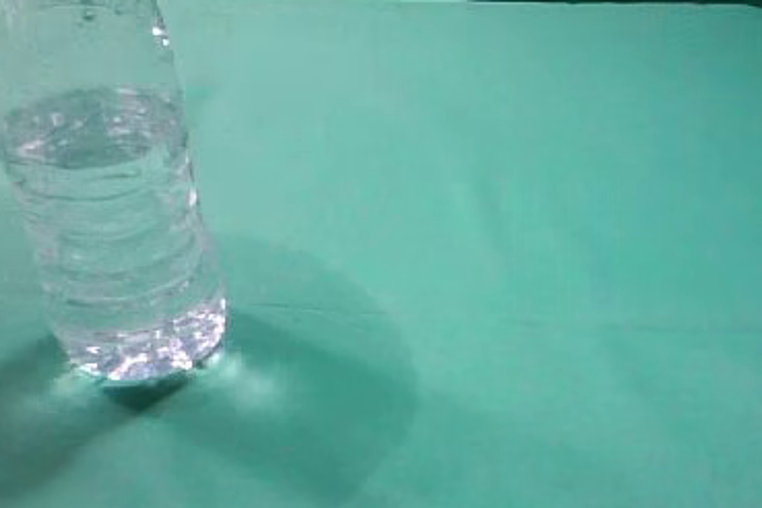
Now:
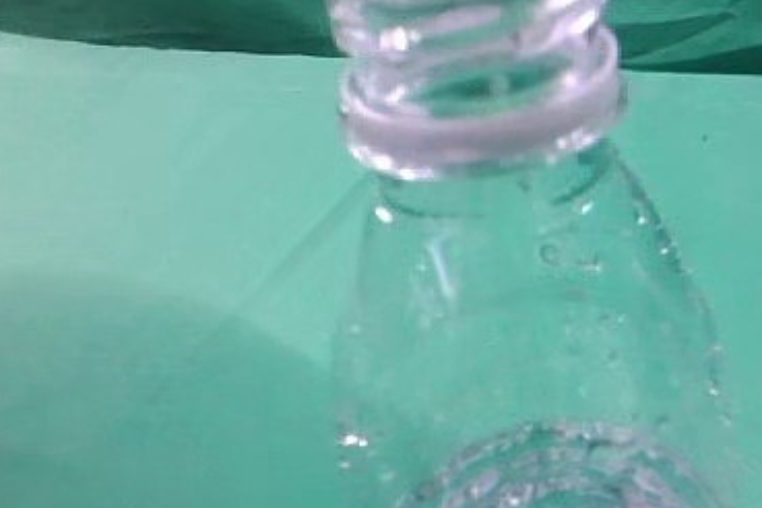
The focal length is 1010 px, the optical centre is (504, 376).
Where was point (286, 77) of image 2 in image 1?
out of view
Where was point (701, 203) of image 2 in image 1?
[224, 66]
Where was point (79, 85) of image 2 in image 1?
out of view
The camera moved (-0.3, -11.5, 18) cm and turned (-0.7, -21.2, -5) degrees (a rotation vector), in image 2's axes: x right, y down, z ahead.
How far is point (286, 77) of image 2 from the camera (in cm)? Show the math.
In image 1: out of view, so can't triangulate
Depth by eye ≈ 57.0 cm
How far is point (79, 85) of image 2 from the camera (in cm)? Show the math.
In image 1: out of view, so can't triangulate
Depth by eye ≈ 58.8 cm
